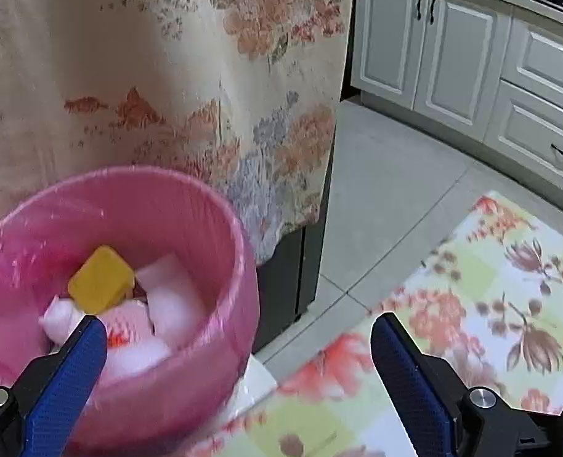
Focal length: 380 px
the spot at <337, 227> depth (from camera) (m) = 1.282
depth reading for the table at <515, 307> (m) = 0.315
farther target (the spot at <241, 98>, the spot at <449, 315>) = spot at <241, 98>
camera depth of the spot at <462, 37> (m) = 1.325
